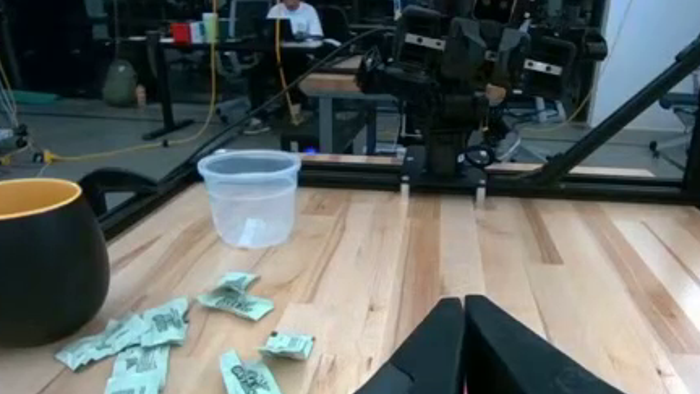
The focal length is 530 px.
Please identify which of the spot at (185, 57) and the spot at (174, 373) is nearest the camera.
the spot at (174, 373)
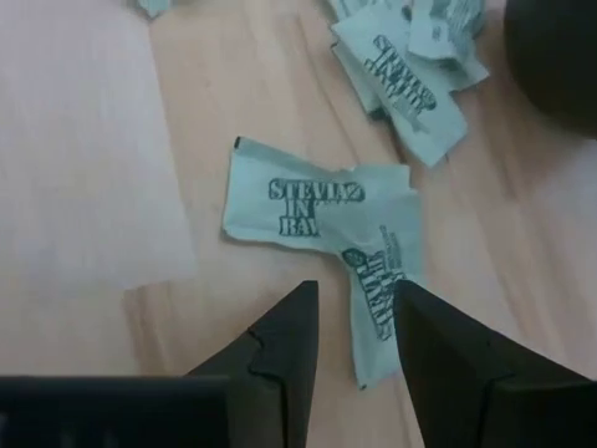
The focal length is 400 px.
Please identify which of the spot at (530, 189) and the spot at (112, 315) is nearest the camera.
the spot at (112, 315)
